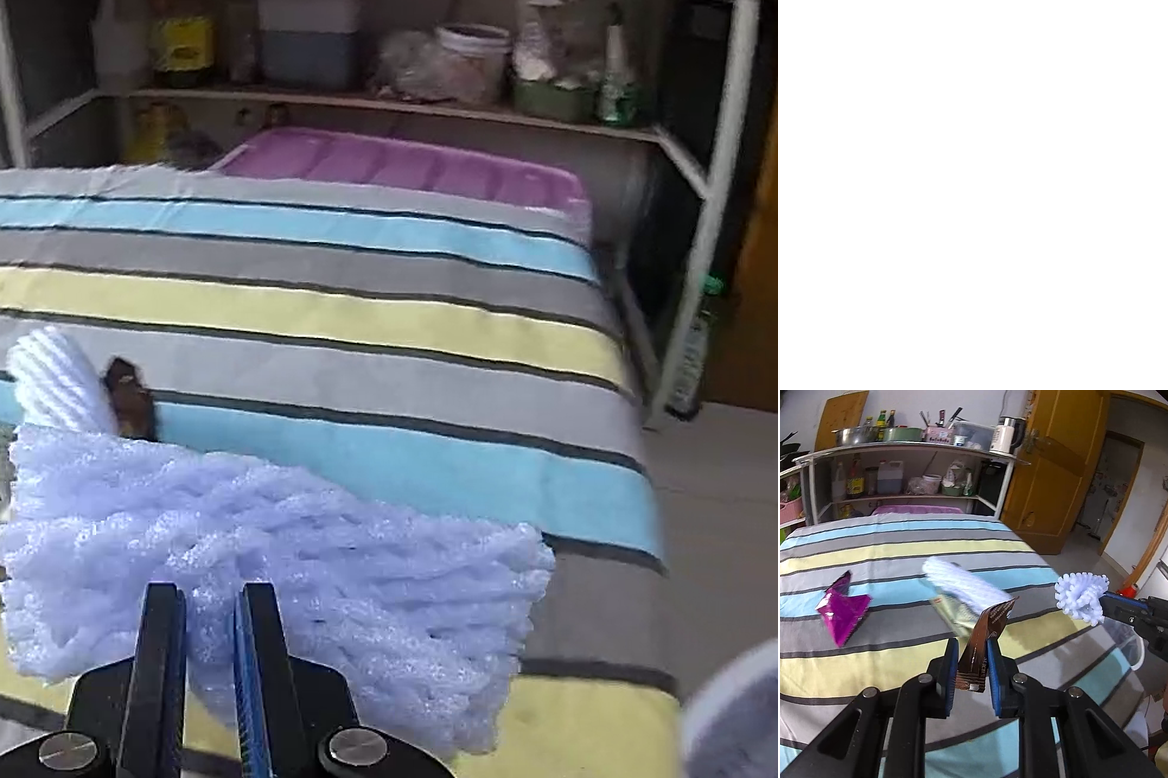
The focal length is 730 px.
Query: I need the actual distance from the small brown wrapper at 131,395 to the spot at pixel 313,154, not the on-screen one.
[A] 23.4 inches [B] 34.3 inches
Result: [B] 34.3 inches
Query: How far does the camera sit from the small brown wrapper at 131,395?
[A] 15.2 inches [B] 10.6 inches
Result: [B] 10.6 inches
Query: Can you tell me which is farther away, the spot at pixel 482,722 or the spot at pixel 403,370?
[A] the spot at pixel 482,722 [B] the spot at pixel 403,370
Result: [B] the spot at pixel 403,370
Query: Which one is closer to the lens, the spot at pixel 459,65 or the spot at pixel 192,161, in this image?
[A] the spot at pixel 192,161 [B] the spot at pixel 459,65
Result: [B] the spot at pixel 459,65
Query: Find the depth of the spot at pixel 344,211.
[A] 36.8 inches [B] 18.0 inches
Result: [B] 18.0 inches
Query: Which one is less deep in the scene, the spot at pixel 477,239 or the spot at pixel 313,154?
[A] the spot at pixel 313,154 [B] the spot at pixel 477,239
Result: [B] the spot at pixel 477,239
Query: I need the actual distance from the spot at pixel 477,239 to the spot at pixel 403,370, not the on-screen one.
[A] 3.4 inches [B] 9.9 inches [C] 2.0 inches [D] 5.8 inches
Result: [D] 5.8 inches
